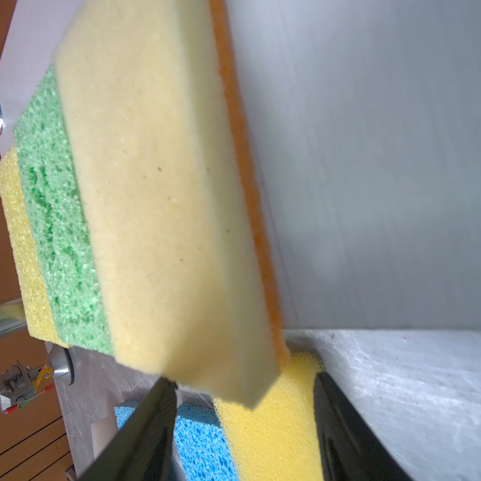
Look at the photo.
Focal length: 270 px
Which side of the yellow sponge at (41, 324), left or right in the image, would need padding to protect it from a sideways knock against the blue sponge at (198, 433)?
right
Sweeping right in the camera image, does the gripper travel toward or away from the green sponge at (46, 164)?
away from
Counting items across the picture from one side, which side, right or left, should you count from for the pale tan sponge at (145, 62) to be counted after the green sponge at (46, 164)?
left
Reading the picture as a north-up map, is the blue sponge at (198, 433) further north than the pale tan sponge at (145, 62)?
no
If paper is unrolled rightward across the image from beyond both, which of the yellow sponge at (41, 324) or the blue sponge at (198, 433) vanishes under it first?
the yellow sponge
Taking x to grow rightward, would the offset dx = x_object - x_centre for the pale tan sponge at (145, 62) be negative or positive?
negative
